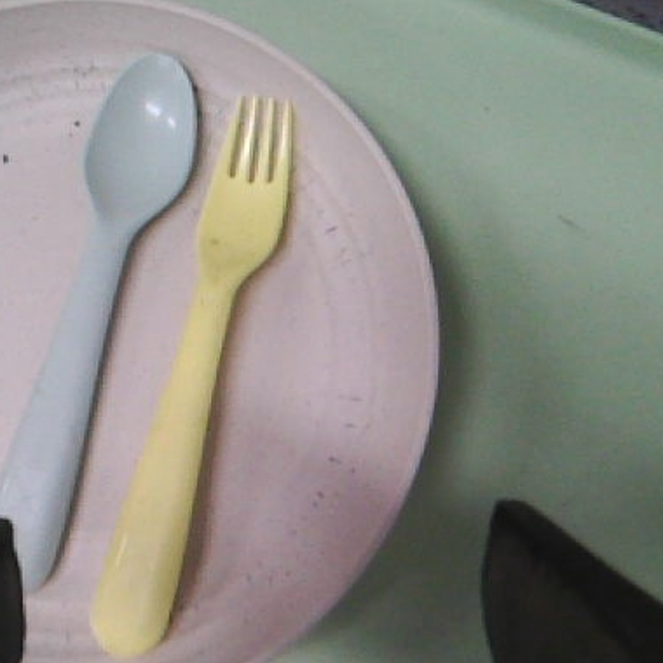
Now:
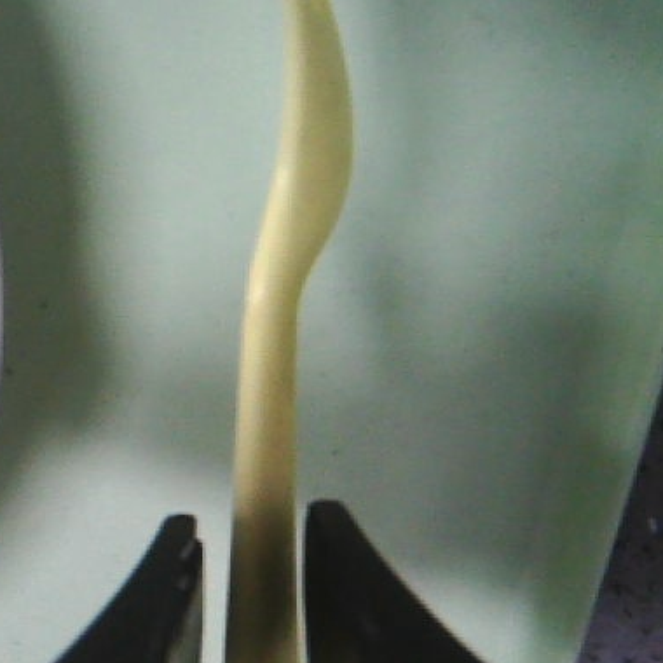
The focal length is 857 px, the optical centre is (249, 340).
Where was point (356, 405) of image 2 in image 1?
[587, 533]
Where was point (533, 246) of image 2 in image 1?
out of view
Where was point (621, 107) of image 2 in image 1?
out of view
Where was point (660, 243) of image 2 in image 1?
out of view
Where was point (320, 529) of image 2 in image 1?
on the gripper
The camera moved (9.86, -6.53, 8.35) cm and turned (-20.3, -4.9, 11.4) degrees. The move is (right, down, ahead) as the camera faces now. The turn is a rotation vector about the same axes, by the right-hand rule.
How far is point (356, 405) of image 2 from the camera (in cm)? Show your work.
Match in image 1: (587, 533)
Lens distortion: small
With the camera's turn undone = (587, 533) rotated by (20.3, 4.9, -11.4) degrees = (676, 148)
Shift in x = 676 - 356 = 320 px
Pixels from centre = 676 - 249 = 427 px
Depth = (focal length · move right - pixels from centre · move ahead) / shift = (857 · 9.86 - 427 · 8.35) / 320 = (8450.02 - 3565.45) / 320 = 4884.57 / 320 = 15.3 cm
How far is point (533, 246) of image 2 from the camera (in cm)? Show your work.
Match in image 1: out of view, so can't triangulate
Estimated depth ≈ 14.8 cm
